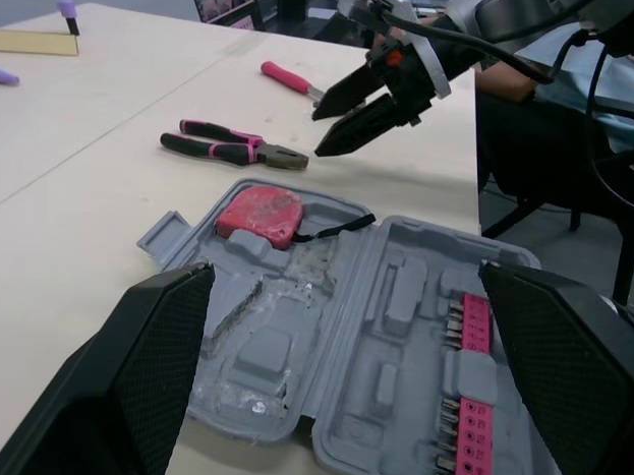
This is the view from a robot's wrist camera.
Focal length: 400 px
Question: Say the depth of the spot at pixel (303, 41).
Answer: about 74.2 cm

Question: How far is the spot at pixel (45, 307) from where the picture was taken?
Answer: about 25.8 cm

Question: distance from camera to the spot at pixel (408, 294)?
Answer: about 26.2 cm

Question: Would the spot at pixel (401, 366) be more than 30 cm from the camera in this shot?
Answer: no

Question: Which has the lower depth value, the spot at pixel (403, 42) or the spot at pixel (346, 397)?
Answer: the spot at pixel (346, 397)

